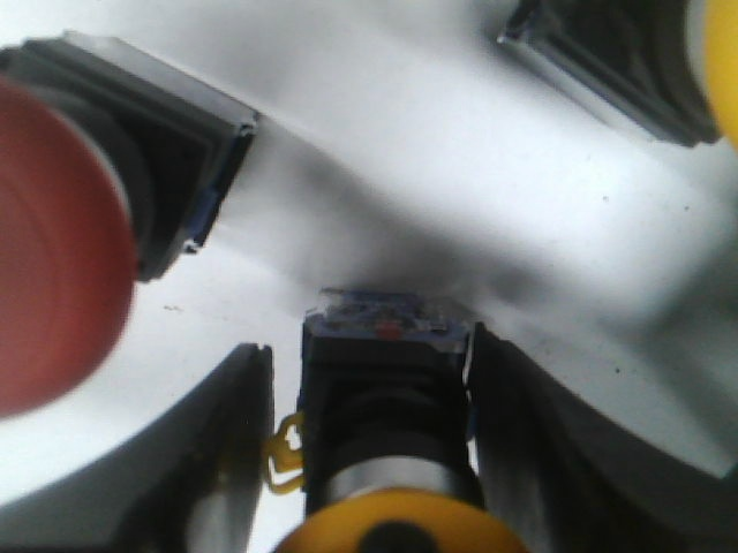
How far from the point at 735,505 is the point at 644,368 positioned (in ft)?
0.294

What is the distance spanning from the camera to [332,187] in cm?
13.0

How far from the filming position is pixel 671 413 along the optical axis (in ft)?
0.505

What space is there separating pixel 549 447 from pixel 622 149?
75 millimetres

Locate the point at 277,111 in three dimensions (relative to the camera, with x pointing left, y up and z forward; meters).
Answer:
(0.020, 0.031, 0.124)

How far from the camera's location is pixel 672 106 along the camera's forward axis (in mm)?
86

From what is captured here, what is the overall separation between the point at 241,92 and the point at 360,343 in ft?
0.196

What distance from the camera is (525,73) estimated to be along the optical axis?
0.404ft

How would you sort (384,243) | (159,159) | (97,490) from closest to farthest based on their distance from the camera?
(97,490)
(159,159)
(384,243)

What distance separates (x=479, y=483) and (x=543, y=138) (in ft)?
0.248

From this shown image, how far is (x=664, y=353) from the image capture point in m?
0.148

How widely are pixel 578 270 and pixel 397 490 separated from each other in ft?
0.275

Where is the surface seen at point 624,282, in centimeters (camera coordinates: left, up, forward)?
(-6.3, -0.8, 14.1)

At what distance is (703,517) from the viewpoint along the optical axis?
0.061 metres

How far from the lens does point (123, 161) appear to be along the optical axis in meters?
0.074

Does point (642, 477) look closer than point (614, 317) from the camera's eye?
Yes

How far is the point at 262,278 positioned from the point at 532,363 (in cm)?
6.6

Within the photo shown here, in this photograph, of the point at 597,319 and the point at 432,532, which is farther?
the point at 597,319

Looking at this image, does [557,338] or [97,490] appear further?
[557,338]

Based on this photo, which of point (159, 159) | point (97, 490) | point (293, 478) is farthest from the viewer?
point (293, 478)

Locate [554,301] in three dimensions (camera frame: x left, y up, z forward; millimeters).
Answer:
(-46, -13, 142)

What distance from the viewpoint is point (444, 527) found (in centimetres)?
7.0

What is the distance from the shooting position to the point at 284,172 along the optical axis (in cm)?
12.9
